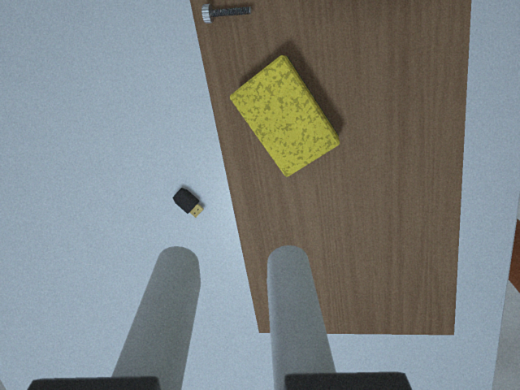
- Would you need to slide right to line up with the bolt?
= No.
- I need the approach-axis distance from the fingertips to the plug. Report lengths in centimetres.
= 22.5
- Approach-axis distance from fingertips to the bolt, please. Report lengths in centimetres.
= 23.2
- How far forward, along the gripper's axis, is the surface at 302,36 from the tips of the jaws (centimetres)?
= 22.6
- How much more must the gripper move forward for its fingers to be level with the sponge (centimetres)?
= 19.3
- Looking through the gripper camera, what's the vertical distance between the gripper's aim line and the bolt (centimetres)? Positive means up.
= 7.8
